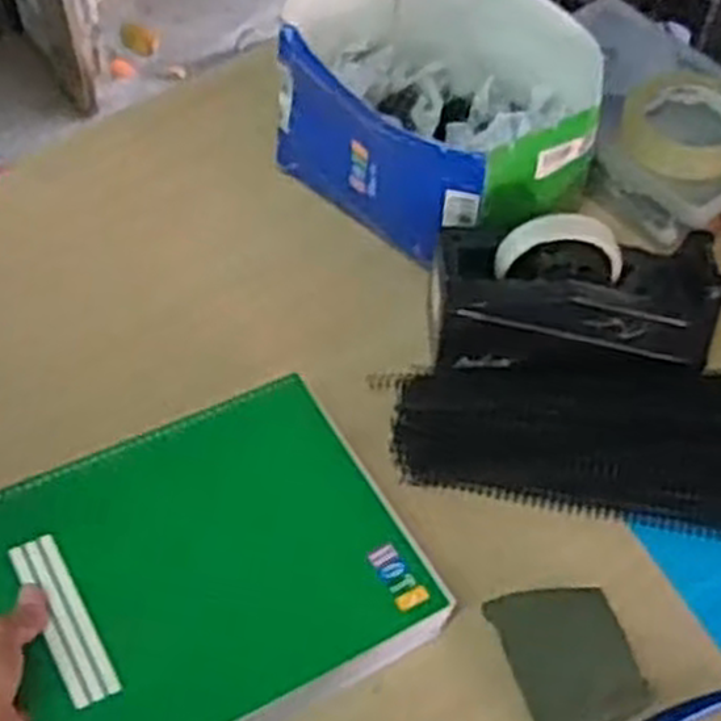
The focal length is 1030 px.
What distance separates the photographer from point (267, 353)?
0.79 m

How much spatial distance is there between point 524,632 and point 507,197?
31.8 centimetres

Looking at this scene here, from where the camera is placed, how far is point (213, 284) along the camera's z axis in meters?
0.83

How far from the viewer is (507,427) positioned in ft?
2.61

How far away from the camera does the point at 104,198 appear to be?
90.0 cm

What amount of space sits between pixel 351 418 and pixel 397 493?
72 millimetres

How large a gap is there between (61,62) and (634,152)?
6.232ft

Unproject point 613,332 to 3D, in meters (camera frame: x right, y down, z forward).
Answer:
(0.182, -0.018, 0.752)

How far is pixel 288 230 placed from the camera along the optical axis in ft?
2.88

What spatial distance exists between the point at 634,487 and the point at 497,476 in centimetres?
10.0

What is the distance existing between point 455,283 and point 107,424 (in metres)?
0.27

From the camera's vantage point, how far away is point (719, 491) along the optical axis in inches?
29.19

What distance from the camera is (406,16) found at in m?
0.94

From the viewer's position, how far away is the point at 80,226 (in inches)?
34.15

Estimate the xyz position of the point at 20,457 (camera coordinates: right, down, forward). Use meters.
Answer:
(-0.239, 0.069, 0.714)

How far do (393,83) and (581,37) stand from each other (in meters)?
0.18

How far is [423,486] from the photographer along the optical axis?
0.73 m

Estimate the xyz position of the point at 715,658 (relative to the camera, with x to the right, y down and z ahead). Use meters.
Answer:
(0.225, 0.191, 0.653)
